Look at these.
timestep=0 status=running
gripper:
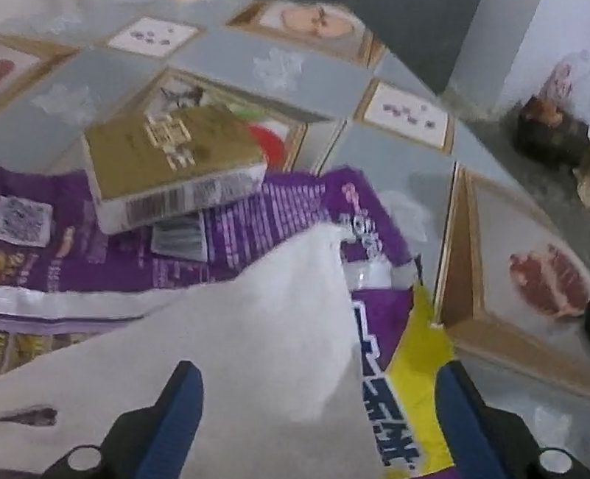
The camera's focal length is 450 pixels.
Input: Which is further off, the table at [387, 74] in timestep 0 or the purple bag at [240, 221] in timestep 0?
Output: the table
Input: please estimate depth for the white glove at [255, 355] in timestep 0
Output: approx. 0.151 m
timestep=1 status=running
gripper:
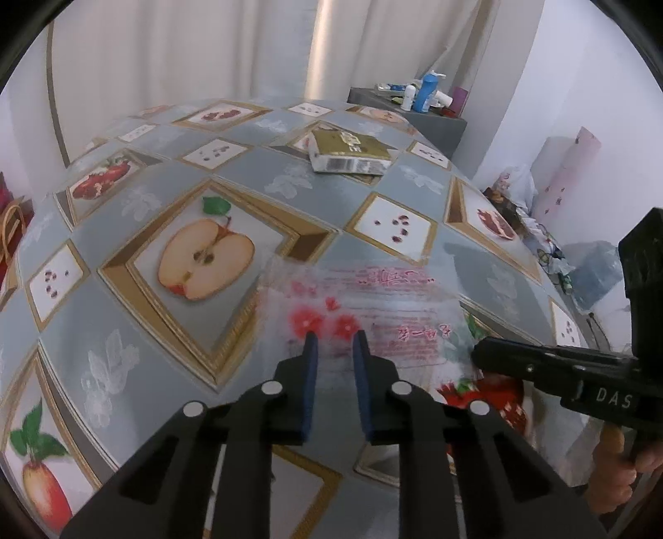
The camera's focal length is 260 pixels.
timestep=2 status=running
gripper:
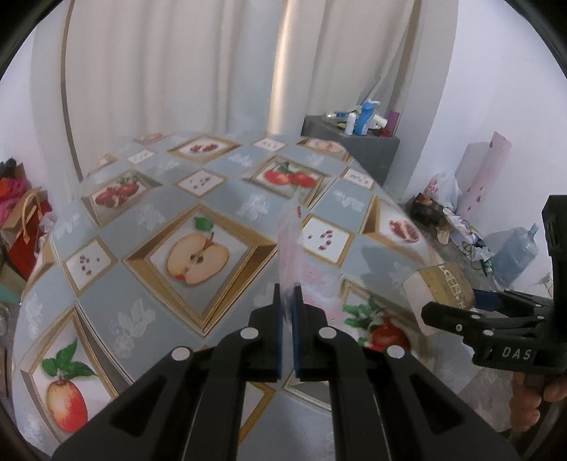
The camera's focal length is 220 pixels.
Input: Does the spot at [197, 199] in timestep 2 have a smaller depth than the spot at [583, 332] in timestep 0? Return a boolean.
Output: false
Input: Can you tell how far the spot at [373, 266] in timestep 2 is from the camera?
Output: approx. 0.240 m
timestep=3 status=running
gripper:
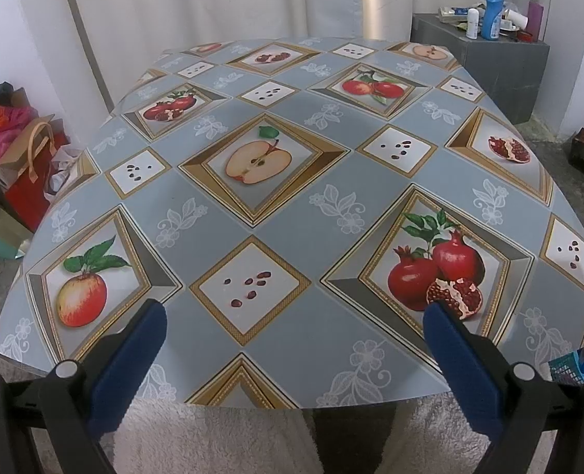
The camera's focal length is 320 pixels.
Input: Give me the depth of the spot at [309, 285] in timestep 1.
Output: approx. 0.153 m
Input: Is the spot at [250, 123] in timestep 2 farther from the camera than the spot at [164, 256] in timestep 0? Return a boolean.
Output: true
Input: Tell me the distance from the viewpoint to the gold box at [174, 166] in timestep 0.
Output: approx. 0.182 m
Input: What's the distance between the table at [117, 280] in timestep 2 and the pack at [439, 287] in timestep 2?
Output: approx. 0.305 m
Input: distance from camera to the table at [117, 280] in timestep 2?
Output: approx. 0.175 m
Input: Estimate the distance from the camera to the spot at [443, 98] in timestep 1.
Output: approx. 0.866 m
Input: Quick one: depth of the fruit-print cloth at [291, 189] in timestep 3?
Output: approx. 0.289 m
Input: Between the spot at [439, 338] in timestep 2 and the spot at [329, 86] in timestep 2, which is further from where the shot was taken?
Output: the spot at [329, 86] in timestep 2
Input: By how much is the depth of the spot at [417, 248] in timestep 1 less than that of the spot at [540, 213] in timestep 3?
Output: 0.049 m
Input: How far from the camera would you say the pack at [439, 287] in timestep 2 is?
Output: approx. 0.145 m
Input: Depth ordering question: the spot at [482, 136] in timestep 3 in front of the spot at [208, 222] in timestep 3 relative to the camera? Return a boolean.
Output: false
